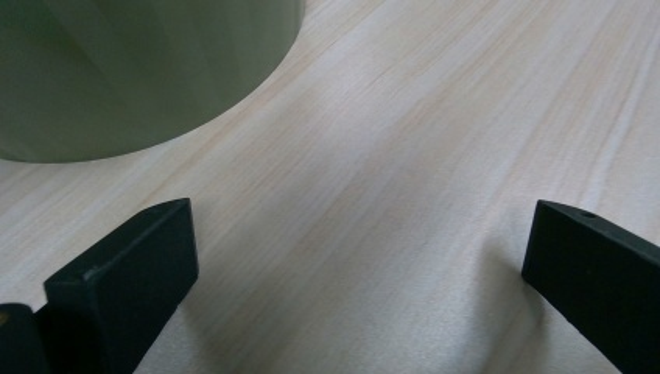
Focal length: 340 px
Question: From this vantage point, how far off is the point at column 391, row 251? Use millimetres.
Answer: 101

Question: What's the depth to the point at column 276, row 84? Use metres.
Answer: 0.130

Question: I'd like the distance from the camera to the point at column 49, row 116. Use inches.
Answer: 3.6

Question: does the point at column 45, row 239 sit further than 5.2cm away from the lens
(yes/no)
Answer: yes

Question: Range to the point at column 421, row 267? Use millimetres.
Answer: 99

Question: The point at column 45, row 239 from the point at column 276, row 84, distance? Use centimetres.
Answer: 9.0

